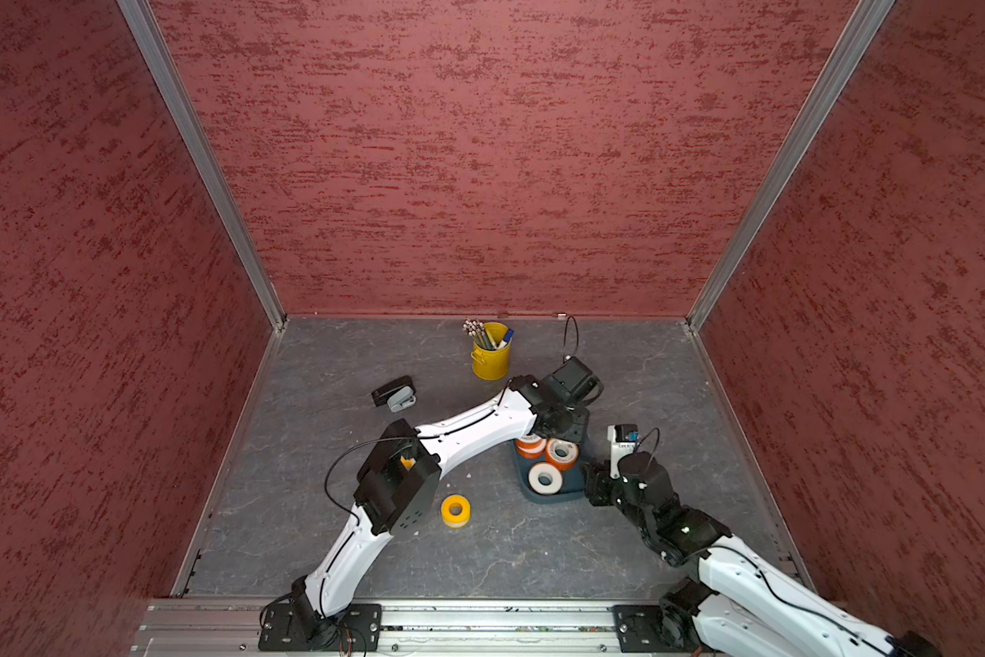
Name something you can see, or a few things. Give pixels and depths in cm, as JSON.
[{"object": "pens in cup", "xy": [475, 328], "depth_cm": 97.9}, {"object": "aluminium front rail", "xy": [561, 625], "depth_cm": 76.8}]
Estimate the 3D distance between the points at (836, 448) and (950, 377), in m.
0.23
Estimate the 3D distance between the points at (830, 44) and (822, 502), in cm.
82.7
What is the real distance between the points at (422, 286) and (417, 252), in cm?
10.8
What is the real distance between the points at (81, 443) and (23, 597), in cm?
19.7
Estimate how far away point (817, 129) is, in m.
0.84
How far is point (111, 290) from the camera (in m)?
0.69
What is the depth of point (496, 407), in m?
0.62
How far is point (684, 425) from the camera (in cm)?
102.2
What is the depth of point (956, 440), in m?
0.61
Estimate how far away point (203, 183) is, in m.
0.93
